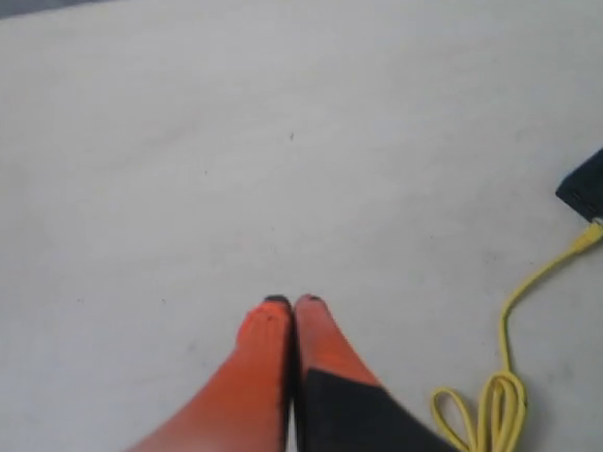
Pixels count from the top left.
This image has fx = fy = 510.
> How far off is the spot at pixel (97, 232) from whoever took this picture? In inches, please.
Roughly 16.5 inches.
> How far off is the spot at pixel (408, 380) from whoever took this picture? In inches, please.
Roughly 13.9 inches.
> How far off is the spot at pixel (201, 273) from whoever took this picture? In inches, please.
Roughly 15.7 inches.
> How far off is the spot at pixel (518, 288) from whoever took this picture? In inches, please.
Roughly 14.8 inches.
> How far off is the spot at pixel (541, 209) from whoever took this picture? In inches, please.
Roughly 16.3 inches.
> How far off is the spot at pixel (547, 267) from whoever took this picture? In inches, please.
Roughly 15.0 inches.
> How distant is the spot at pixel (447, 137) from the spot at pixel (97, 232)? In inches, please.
~12.3 inches
